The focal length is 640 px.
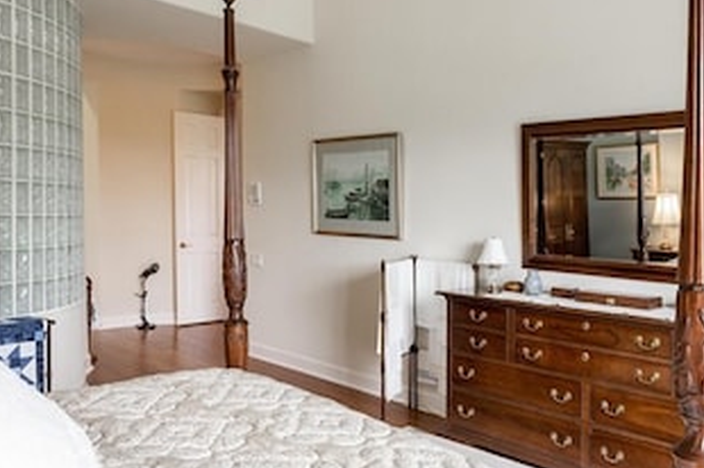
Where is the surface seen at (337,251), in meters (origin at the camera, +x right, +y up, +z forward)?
(-0.09, -0.12, 4.69)

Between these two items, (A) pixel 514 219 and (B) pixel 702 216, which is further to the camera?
(A) pixel 514 219

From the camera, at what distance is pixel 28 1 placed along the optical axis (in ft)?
11.9

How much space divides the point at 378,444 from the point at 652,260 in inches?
77.5

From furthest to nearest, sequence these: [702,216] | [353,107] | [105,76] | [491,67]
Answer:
[105,76] → [353,107] → [491,67] → [702,216]

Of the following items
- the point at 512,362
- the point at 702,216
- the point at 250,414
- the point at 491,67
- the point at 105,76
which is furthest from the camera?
the point at 105,76

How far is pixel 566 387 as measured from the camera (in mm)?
2844

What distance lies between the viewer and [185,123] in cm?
710

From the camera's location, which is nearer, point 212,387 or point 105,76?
point 212,387

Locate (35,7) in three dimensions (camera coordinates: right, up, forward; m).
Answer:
(-1.75, 1.26, 3.67)

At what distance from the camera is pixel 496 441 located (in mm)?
3140

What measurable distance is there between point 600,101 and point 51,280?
3.23m

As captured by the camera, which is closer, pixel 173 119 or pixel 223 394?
pixel 223 394

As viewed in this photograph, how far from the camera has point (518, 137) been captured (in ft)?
11.5

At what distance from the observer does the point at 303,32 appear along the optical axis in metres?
4.79

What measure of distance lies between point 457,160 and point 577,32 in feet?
3.29

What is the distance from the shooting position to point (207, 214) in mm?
7255

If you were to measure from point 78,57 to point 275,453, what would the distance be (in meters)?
3.54

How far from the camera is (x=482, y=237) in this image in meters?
3.73

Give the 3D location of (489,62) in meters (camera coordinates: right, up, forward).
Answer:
(0.81, 1.00, 3.66)

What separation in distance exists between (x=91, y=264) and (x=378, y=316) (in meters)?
3.74

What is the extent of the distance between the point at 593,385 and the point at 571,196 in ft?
3.30

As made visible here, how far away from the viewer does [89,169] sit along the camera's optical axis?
656 centimetres
